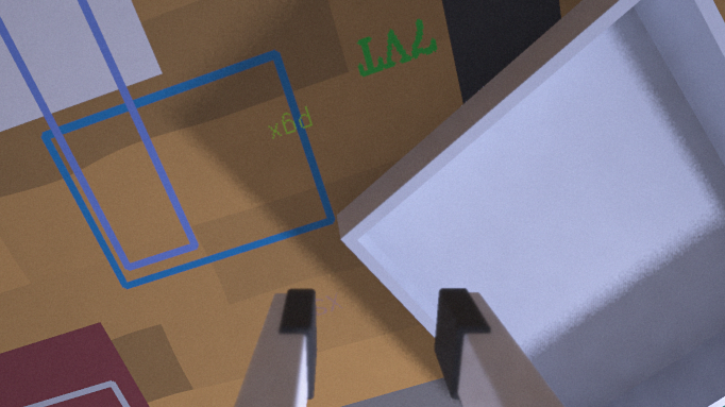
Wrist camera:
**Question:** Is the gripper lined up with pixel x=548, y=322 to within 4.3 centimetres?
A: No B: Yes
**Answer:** A: No

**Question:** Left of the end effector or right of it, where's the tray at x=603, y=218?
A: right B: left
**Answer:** A: right

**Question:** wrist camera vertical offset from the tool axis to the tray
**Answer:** 0.5 centimetres up.

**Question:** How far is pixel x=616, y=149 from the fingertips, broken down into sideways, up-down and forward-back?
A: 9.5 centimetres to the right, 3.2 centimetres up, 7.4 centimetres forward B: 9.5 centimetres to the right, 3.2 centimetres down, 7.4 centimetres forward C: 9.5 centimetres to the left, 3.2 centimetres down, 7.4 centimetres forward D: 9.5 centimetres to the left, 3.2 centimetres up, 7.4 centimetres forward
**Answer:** A: 9.5 centimetres to the right, 3.2 centimetres up, 7.4 centimetres forward

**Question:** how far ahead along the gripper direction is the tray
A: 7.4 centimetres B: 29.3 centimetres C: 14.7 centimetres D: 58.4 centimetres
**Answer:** A: 7.4 centimetres

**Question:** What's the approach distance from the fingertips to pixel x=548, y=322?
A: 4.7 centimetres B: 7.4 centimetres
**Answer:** B: 7.4 centimetres

